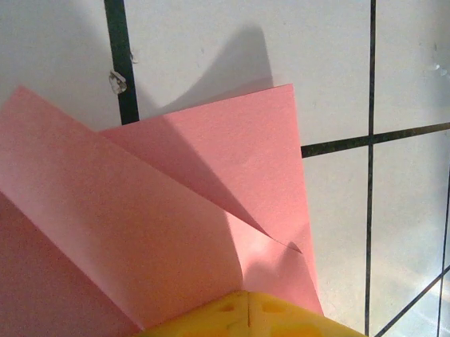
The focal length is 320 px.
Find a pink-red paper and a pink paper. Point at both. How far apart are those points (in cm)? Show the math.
Pink-red paper: at (178, 211), depth: about 7.5 cm
Pink paper: at (159, 248), depth: about 7.3 cm
Difference across the image: about 1.0 cm
Depth difference = 7.5 - 7.3 = 0.2 cm
Straight-line distance = sqrt(difference across the image^2 + depth difference^2) = sqrt(1.0^2 + 0.2^2) = 1.0 cm
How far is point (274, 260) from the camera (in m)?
0.099
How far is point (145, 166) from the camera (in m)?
0.069
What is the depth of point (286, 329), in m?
0.072
